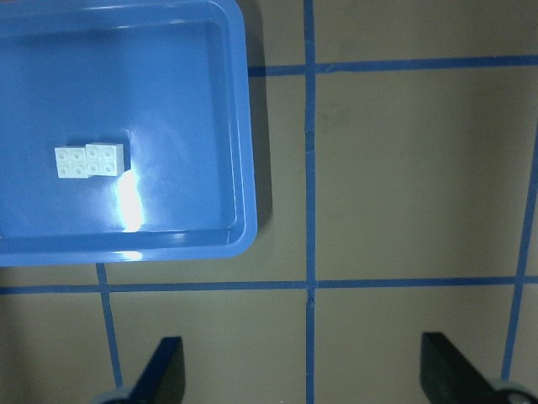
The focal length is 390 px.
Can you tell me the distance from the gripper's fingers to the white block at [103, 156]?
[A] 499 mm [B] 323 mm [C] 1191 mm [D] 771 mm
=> B
